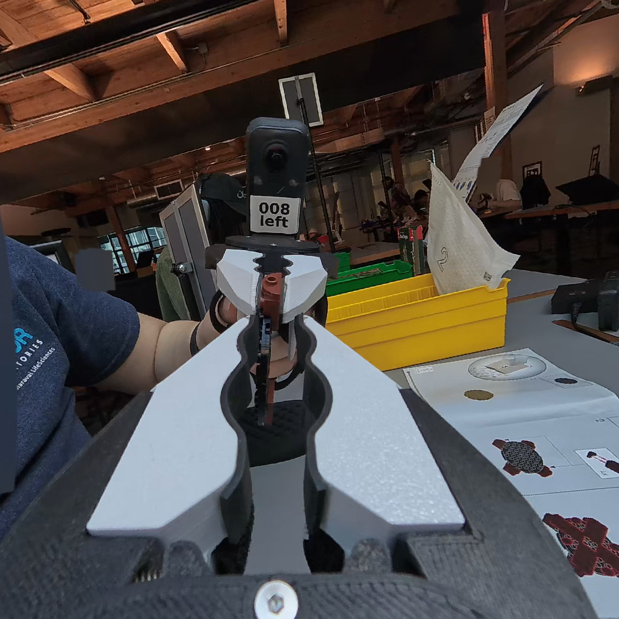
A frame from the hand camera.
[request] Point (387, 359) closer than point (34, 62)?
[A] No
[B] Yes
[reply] B
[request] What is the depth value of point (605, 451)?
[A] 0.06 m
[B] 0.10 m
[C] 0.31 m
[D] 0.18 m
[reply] C
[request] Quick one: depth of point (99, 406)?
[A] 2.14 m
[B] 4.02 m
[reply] A
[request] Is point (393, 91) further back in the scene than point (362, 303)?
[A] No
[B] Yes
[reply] B
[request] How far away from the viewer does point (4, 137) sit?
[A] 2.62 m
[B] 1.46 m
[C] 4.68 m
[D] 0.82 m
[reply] C
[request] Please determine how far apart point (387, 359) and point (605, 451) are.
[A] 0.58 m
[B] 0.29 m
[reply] B
